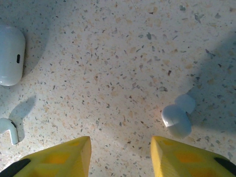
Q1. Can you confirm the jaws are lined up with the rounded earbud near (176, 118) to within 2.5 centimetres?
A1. No

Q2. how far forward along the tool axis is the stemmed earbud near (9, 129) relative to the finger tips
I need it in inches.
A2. 2.1 inches

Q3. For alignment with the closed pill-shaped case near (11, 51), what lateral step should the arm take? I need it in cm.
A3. 10.3 centimetres left

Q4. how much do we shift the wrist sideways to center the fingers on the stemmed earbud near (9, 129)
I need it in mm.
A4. 121 millimetres left

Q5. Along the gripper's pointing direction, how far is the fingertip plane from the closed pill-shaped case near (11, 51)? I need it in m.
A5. 0.068 metres

